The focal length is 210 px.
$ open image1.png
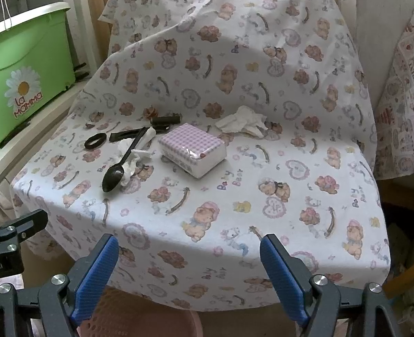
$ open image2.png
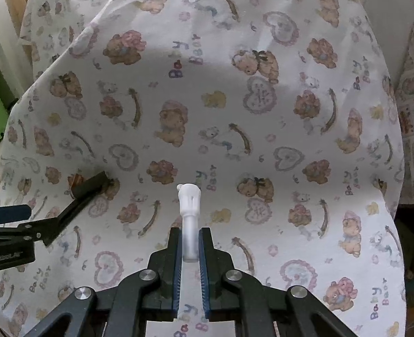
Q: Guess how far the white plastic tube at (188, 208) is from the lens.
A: About 14.2 centimeters
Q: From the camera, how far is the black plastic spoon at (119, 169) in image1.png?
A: About 23.6 centimeters
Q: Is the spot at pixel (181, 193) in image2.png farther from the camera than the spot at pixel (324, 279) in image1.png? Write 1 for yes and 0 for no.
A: 1
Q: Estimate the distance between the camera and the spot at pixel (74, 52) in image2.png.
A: About 13.0 centimeters
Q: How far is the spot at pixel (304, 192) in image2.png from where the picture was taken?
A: About 19.8 centimeters
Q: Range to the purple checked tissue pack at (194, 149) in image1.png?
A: About 24.2 centimeters
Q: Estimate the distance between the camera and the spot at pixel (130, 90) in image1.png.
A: About 34.8 centimeters
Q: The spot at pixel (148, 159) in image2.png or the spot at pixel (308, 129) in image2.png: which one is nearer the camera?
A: The spot at pixel (308, 129) in image2.png
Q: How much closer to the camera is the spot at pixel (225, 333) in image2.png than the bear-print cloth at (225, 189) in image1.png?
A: 11.5 centimeters
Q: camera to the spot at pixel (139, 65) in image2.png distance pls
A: About 13.9 centimeters
